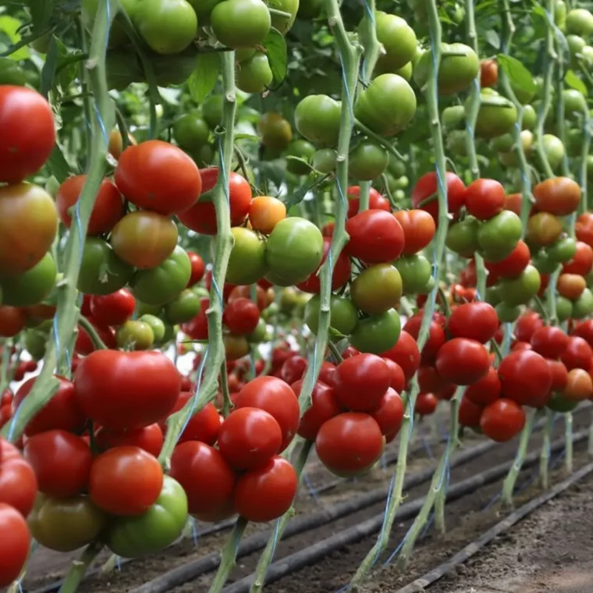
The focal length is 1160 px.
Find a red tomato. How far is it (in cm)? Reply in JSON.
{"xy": [126, 388], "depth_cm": 94.9}
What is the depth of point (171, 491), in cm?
99.2
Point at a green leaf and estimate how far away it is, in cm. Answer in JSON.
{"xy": [276, 55], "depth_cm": 126.8}
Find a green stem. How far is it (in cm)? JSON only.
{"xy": [218, 267], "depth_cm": 109.3}
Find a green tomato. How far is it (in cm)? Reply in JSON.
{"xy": [150, 524], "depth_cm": 97.5}
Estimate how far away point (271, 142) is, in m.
1.910
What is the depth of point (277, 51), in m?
1.261
